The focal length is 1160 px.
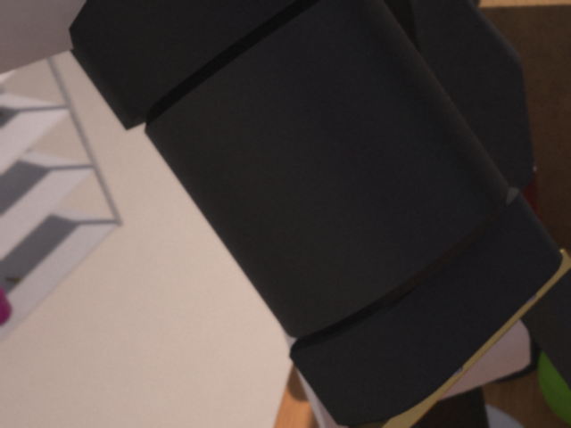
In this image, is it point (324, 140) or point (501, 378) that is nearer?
point (324, 140)

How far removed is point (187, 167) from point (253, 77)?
0.110 feet

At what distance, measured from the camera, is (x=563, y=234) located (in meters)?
0.897

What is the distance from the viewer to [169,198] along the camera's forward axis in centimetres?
233.4

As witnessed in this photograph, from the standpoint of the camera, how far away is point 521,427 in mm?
741

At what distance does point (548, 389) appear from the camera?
2.447ft

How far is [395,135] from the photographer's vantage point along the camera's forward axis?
0.951 feet

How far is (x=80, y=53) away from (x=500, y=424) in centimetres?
51.1

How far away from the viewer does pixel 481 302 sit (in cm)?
30.6

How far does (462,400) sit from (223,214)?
1.219ft

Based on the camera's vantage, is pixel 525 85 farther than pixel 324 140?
Yes

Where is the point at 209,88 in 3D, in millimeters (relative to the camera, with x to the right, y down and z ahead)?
(-19, -31, 287)

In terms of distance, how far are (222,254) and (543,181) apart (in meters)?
1.324

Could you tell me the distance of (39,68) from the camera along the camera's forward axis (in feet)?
9.535

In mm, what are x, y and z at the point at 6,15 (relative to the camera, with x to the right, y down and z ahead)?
(-68, -49, 285)

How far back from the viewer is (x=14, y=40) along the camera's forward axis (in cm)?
29.5

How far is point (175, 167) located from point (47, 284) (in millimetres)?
1936

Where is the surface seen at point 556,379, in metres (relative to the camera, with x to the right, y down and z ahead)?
(0.172, 0.105, 0.737)

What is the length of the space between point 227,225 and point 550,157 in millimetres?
589

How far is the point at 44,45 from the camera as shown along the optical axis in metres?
0.303
